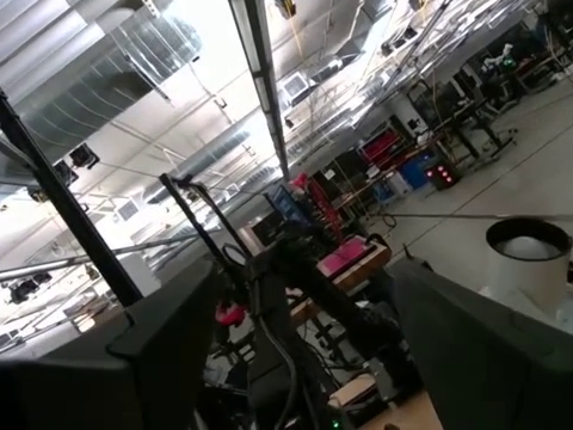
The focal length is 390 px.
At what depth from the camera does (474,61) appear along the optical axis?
5276mm

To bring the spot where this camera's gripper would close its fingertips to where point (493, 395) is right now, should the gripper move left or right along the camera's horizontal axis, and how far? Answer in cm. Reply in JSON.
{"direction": "right", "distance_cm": 2.9}

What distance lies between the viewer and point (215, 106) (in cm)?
454.2

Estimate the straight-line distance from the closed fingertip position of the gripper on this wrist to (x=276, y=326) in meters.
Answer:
0.382

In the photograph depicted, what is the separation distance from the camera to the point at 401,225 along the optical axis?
546.5 cm

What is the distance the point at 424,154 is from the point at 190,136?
3.242 m

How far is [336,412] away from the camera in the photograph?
0.413 m

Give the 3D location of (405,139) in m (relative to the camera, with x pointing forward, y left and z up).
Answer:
(5.554, -1.685, 1.080)

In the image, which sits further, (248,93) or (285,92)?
(285,92)

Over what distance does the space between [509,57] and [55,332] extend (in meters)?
6.946

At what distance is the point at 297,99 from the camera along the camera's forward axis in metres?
5.295

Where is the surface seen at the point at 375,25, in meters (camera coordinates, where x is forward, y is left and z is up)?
(5.078, -1.163, 2.481)

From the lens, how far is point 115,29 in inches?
88.11

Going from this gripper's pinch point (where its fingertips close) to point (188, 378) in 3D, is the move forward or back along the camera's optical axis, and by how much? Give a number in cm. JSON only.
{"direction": "back", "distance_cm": 2.9}

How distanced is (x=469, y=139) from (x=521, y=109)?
3.182 feet

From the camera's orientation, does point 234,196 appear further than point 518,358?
Yes

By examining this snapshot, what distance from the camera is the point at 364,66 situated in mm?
5295

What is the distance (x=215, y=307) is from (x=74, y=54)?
2.462 meters

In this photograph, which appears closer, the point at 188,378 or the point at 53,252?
the point at 188,378

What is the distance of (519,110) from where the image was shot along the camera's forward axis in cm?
568.9

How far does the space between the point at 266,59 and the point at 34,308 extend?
13.994 ft

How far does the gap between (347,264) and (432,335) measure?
2.065 metres

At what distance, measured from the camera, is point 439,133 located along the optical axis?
17.991ft

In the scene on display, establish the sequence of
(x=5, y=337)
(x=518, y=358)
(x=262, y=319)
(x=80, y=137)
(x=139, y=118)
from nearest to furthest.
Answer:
(x=518, y=358)
(x=262, y=319)
(x=80, y=137)
(x=139, y=118)
(x=5, y=337)

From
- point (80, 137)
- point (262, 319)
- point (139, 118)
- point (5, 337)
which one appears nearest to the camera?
point (262, 319)

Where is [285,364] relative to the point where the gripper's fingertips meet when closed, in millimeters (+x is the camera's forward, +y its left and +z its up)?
(316, 8, -146)

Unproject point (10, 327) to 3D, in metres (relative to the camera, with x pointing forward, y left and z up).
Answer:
(4.631, 3.397, -1.387)
